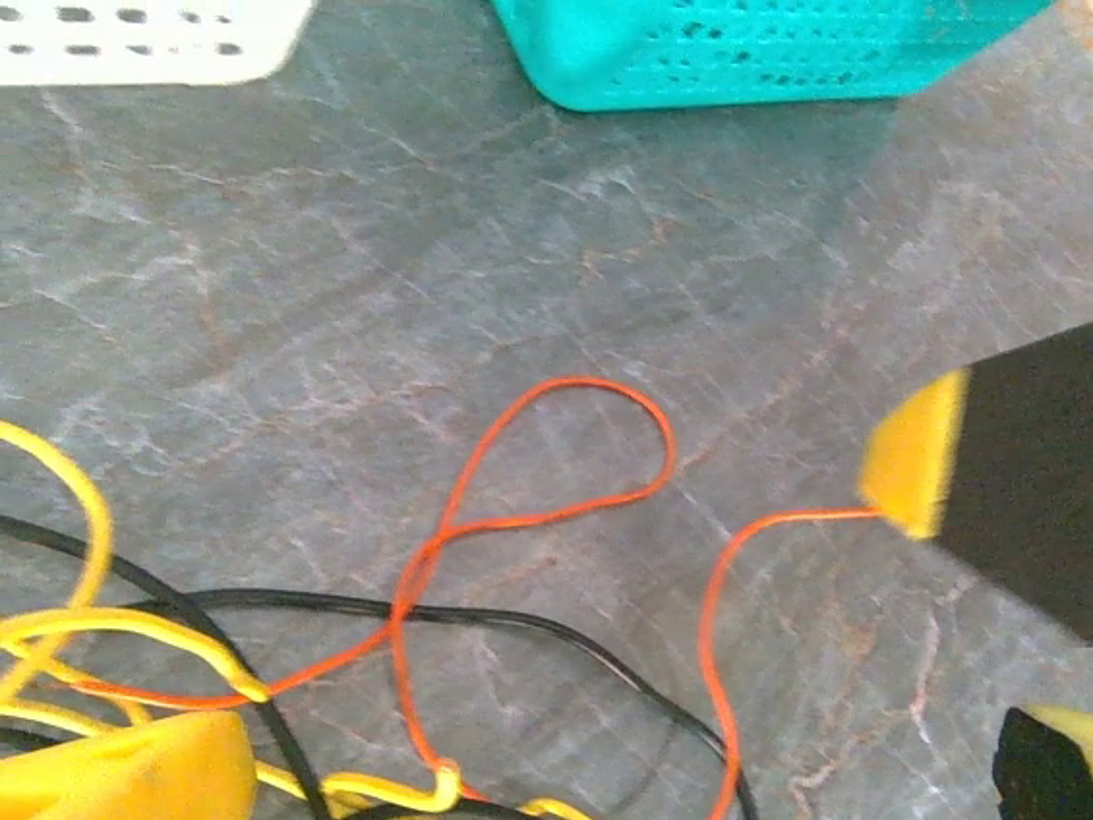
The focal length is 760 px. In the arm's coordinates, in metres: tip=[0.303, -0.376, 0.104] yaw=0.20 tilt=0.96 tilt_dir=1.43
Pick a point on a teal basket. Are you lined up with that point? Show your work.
Teal basket: at (594, 57)
Spot straight below the gripper: (453, 776)
Gap right in the picture: about 0.016 m
Gap up in the picture: about 0.194 m
Picture right, in the arm's axes = (cos(yaw), sin(yaw)) = (cos(0.20), sin(0.20)) = (0.980, 0.199)
Picture up, in the arm's axes = (-sin(yaw), cos(yaw)) = (-0.199, 0.980)
Move = gap right * picture right + gap up * picture up = 0.016 * (0.980, 0.199) + 0.194 * (-0.199, 0.980) = (-0.023, 0.193) m
Goal = tip + move = (0.303, -0.376) + (-0.023, 0.193) = (0.280, -0.183) m
Distance to move = sqrt((-0.023)^2 + 0.193^2) = 0.194 m
Lined up (within 0.02 m)? 0.194 >= 0.02, so no
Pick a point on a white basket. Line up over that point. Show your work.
White basket: at (70, 39)
Spot straight below the gripper: (453, 776)
Gap right in the picture: about -0.105 m
Gap up in the picture: about 0.148 m
Picture right, in the arm's axes = (cos(yaw), sin(yaw)) = (cos(0.20), sin(0.20)) = (0.980, 0.199)
Picture up, in the arm's axes = (-sin(yaw), cos(yaw)) = (-0.199, 0.980)
Move = gap right * picture right + gap up * picture up = -0.105 * (0.980, 0.199) + 0.148 * (-0.199, 0.980) = (-0.132, 0.124) m
Goal = tip + move = (0.303, -0.376) + (-0.132, 0.124) = (0.171, -0.252) m
Distance to move = sqrt((-0.132)^2 + 0.124^2) = 0.181 m
Lined up before moving (within 0.02 m)? 0.181 >= 0.02, so no
